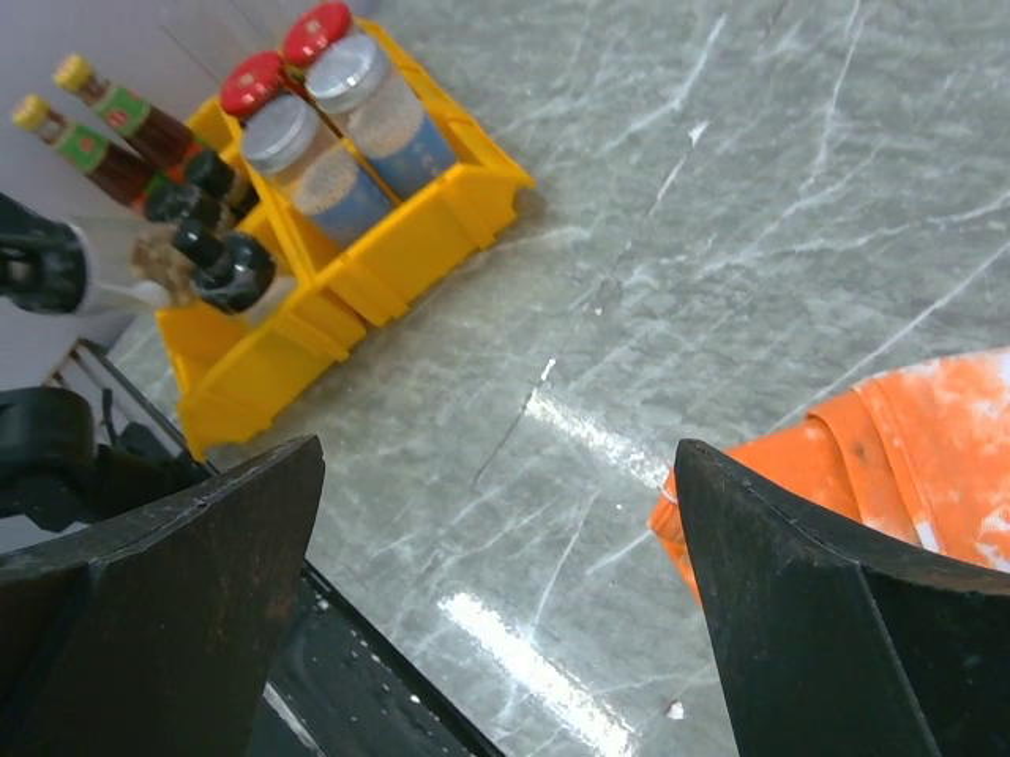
true width of the small bottle at pixel x=237, y=279: 5.6 centimeters.
the black cap at pixel x=191, y=240 to the small bottle at pixel x=237, y=279 dist: 3.8 centimeters.
